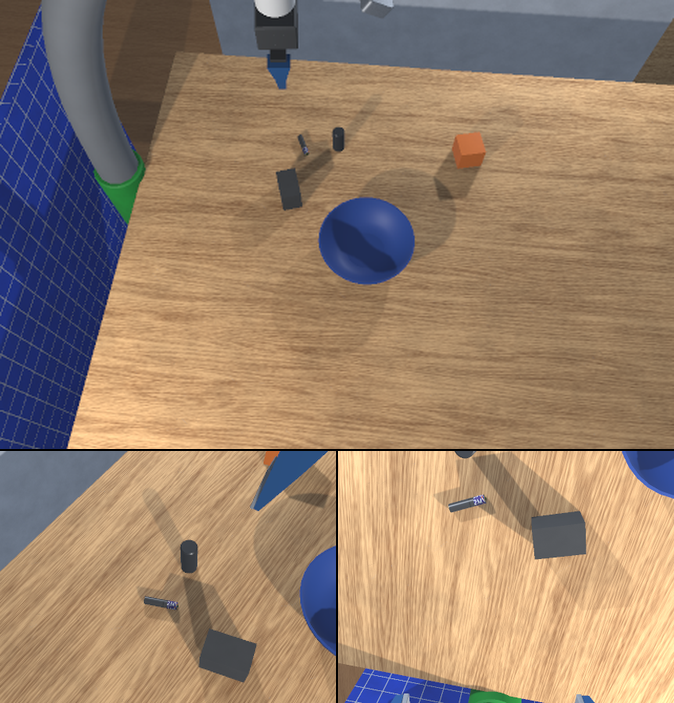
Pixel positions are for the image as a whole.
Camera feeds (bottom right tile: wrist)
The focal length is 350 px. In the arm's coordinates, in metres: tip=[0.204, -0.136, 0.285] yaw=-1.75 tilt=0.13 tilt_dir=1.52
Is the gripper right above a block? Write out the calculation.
Block: at (559, 535)
Where the gripper would land: (514, 516)
Offset right in the image ~ 0.051 m
Offset up in the image ~ -0.004 m
Image right, in the arm's axes = (cos(yaw), sin(yaw)) = (cos(-1.75), sin(-1.75)) = (-0.178, -0.984)
Image up, in the arm's axes = (-sin(yaw), cos(yaw)) = (0.984, -0.178)
Move = offset right * image right + offset up * image up = 0.051 * (-0.178, -0.984) + (-0.004) * (0.984, -0.178) = (-0.013, -0.049) m
Target = tip + move = (0.204, -0.136) + (-0.013, -0.049) = (0.191, -0.185) m
Length of the move = sqrt((-0.013)**2 + (-0.049)**2) = 0.051 m
Lined up (within 0.02 m)? 0.051 >= 0.02, so no
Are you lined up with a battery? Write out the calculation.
Battery: at (467, 502)
Where the gripper would land: (514, 516)
Offset right in the image ~ -0.055 m
Offset up in the image ~ 0.016 m
Image right, in the arm's axes = (cos(yaw), sin(yaw)) = (cos(-1.75), sin(-1.75)) = (-0.178, -0.984)
Image up, in the arm's axes = (-sin(yaw), cos(yaw)) = (0.984, -0.178)
Move = offset right * image right + offset up * image up = -0.055 * (-0.178, -0.984) + 0.016 * (0.984, -0.178) = (0.026, 0.051) m
Target = tip + move = (0.204, -0.136) + (0.026, 0.051) = (0.230, -0.085) m
Length of the move = sqrt(0.026**2 + 0.051**2) = 0.057 m
Lined up (within 0.02 m)? 0.057 >= 0.02, so no
